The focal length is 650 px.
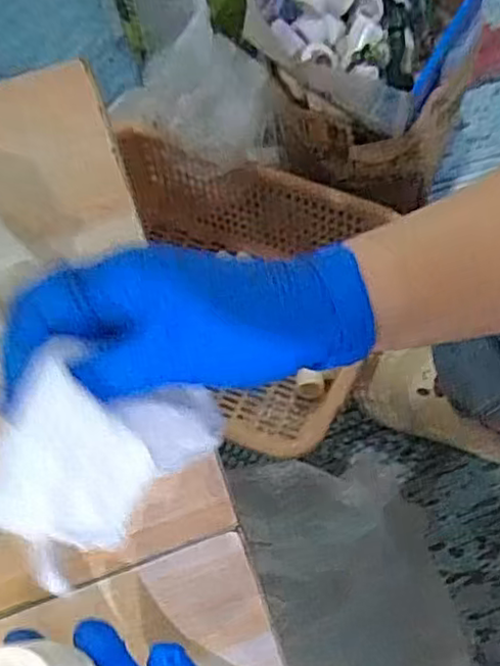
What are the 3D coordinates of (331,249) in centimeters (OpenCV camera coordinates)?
(3.7, -3.1, 29.1)

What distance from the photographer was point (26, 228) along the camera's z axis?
45.1 cm

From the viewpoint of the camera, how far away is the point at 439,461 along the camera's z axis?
0.789 metres

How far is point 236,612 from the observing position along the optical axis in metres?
0.302

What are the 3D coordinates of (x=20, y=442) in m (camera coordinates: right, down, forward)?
(-0.078, 0.043, 0.243)

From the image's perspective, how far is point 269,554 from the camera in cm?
65.0

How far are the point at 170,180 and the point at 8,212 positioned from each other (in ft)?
1.790

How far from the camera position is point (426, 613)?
69.0 cm

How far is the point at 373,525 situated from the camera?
65.5 centimetres

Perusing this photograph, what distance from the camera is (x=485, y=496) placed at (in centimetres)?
75.0

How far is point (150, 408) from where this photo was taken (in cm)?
27.5

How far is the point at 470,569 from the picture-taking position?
712mm

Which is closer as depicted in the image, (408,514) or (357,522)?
(357,522)

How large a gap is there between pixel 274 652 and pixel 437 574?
0.496 m

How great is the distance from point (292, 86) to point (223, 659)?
762mm

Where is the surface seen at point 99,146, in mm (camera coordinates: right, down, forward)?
(-87, -106, 474)

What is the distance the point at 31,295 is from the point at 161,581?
147 millimetres

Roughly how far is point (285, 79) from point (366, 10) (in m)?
0.122

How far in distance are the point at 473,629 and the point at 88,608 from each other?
21.02 inches
